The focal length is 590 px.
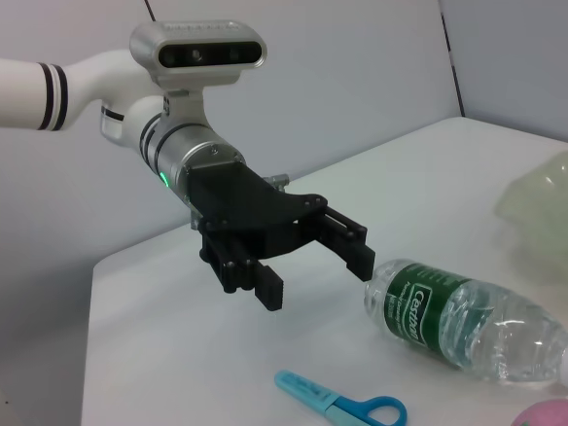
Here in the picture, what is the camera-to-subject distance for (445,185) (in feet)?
2.345

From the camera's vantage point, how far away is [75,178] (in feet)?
2.676

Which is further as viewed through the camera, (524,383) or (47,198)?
(47,198)

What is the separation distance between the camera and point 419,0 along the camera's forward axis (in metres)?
0.876

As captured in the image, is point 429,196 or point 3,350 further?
point 3,350

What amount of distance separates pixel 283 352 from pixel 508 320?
0.201 meters

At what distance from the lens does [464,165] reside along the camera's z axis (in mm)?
751

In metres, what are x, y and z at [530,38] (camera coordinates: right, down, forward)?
(0.297, -0.211, 0.707)

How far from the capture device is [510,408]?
371 mm

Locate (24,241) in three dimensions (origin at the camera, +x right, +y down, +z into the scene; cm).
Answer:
(-35.4, 3.9, 82.2)

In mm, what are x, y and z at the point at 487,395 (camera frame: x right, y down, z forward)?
(134, 120, 388)

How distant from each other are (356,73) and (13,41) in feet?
1.533

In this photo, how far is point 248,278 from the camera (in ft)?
1.091

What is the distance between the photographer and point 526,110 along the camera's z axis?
0.779 m

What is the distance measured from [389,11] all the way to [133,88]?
0.514m

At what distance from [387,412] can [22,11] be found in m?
0.644

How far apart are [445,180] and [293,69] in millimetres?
285

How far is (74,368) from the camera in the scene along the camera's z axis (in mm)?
903

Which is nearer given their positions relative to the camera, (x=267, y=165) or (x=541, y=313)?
(x=541, y=313)

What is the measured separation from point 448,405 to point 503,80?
0.548 meters

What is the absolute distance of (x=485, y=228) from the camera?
1.936 ft

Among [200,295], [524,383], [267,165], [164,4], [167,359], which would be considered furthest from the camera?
[267,165]

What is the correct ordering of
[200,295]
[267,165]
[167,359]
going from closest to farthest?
[167,359] < [200,295] < [267,165]
